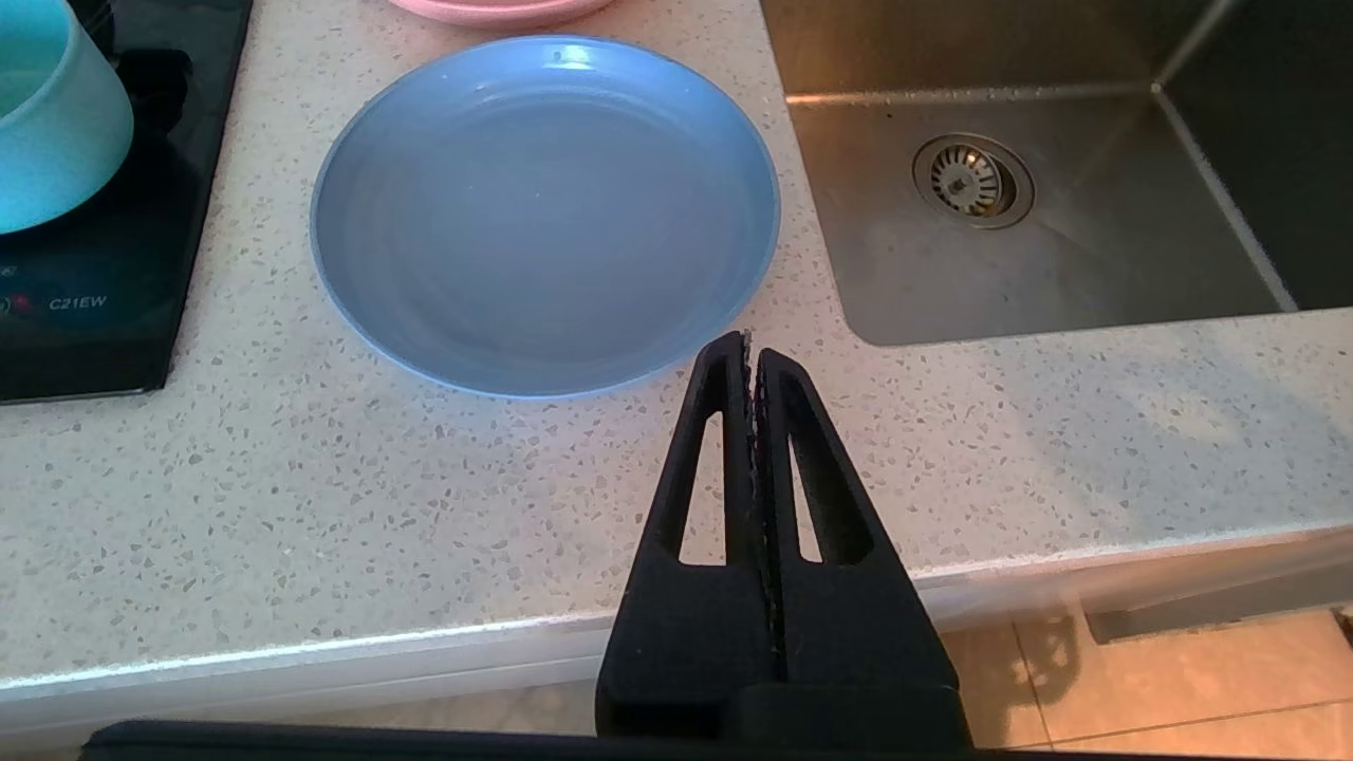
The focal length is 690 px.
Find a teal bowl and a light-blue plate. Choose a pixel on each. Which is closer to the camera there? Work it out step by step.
Teal bowl: at (53, 116), depth ≈ 26.3 cm
Light-blue plate: at (543, 210), depth ≈ 30.9 cm
Compare the depths: 26.3 < 30.9
Closer: teal bowl
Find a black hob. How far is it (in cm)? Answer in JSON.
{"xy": [106, 308], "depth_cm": 26.6}
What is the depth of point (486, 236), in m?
0.30
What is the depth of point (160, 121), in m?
0.31
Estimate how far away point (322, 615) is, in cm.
22.9
